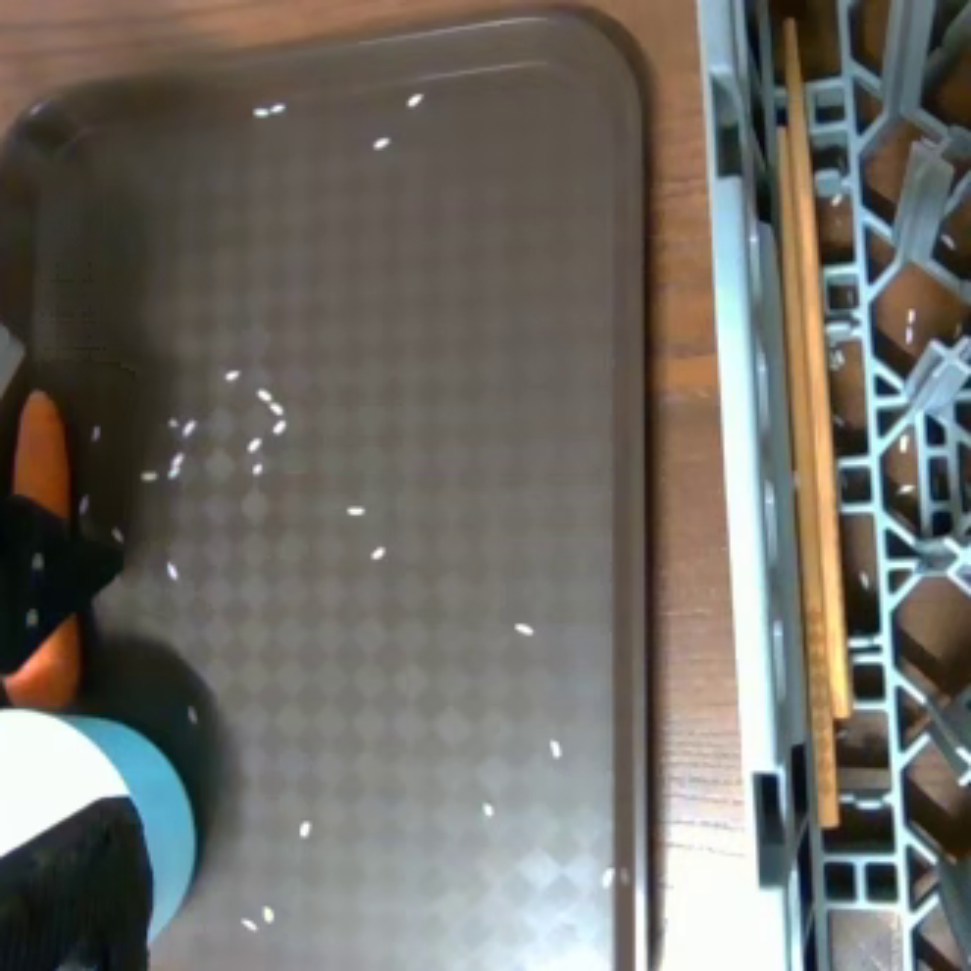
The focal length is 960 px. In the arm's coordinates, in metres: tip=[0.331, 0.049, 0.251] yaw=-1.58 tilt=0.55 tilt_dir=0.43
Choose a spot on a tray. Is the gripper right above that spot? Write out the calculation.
Tray: pixel (322, 275)
Going straight down, the gripper lands at: (743, 700)
Offset right in the picture ≈ -0.181 m
Offset up in the picture ≈ 0.157 m
Picture right, in the arm's axes = (cos(yaw), sin(yaw)) = (cos(-1.58), sin(-1.58)) = (-0.009, -1.000)
Picture up, in the arm's axes = (-sin(yaw), cos(yaw)) = (1.000, -0.009)
Move = offset right × picture right + offset up × picture up = -0.181 × (-0.009, -1.000) + 0.157 × (1.000, -0.009) = (0.159, 0.180) m
Goal = tip + move = (0.331, 0.049) + (0.159, 0.180) = (0.490, 0.229) m
Length of the move = √(0.159² + 0.180²) = 0.240 m
Lined up (within 0.02 m)? 0.240 ≥ 0.02, so no
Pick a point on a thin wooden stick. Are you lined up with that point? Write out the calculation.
Thin wooden stick: pixel (825, 504)
Going straight down, the gripper lands at: (743, 700)
Offset right in the picture ≈ 0.020 m
Offset up in the picture ≈ 0.057 m
Picture right, in the arm's axes = (cos(yaw), sin(yaw)) = (cos(-1.58), sin(-1.58)) = (-0.009, -1.000)
Picture up, in the arm's axes = (-sin(yaw), cos(yaw)) = (1.000, -0.009)
Move = offset right × picture right + offset up × picture up = 0.020 × (-0.009, -1.000) + 0.057 × (1.000, -0.009) = (0.057, -0.021) m
Goal = tip + move = (0.331, 0.049) + (0.057, -0.021) = (0.388, 0.028) m
Length of the move = √(0.057² + (-0.021)²) = 0.061 m
Lined up (within 0.02 m)? 0.061 ≥ 0.02, so no
